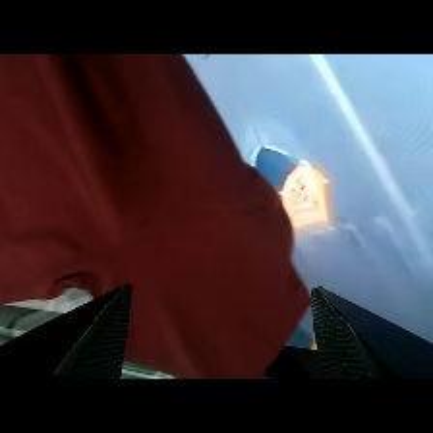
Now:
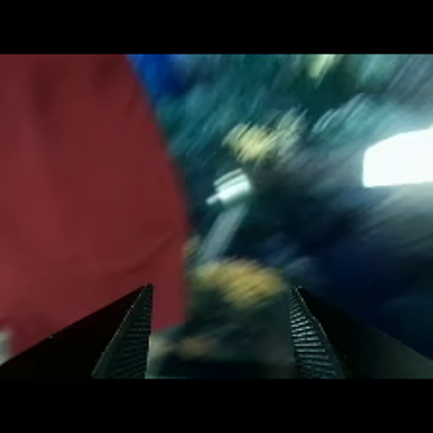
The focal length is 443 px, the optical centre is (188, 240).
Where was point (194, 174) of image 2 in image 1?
moved
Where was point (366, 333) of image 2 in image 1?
on the gripper
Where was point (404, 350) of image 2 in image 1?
on the gripper
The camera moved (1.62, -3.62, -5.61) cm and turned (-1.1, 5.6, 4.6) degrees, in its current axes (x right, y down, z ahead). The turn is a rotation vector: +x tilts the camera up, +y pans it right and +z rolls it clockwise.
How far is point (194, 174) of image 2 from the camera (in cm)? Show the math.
Same point in image 1: it moved, so can't triangulate
Estimated depth ≈ 28.4 cm
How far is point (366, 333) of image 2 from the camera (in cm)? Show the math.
Same point in image 1: it moves with the camera, so can't triangulate
Estimated depth ≈ 13.0 cm
